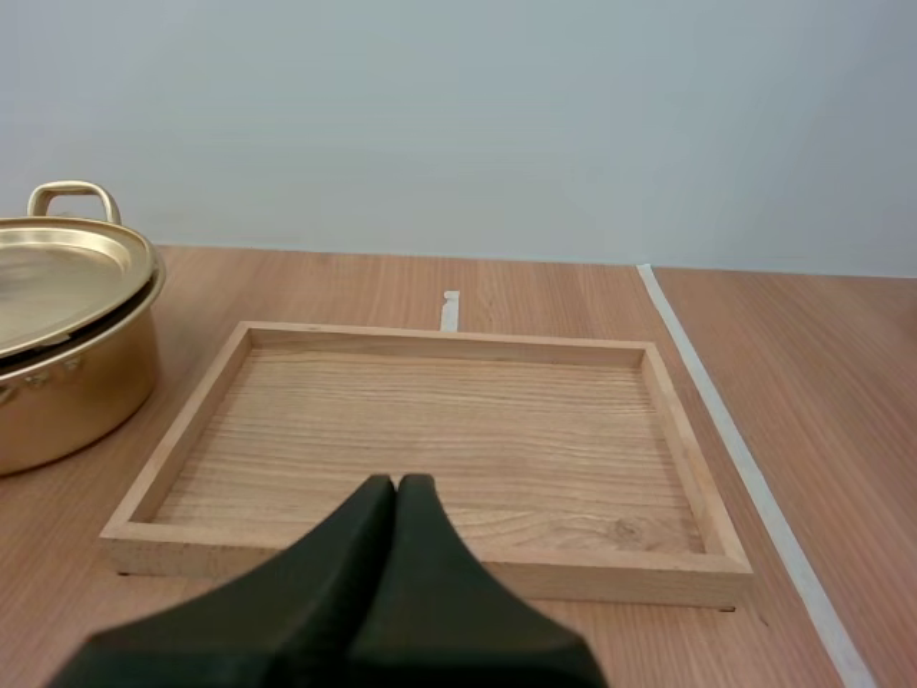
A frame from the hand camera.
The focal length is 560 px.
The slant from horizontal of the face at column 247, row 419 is 0°.
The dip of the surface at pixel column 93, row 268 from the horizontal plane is 11°.
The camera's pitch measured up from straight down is 55°.
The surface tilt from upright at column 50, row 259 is 77°.
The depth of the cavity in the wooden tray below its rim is 16 mm.
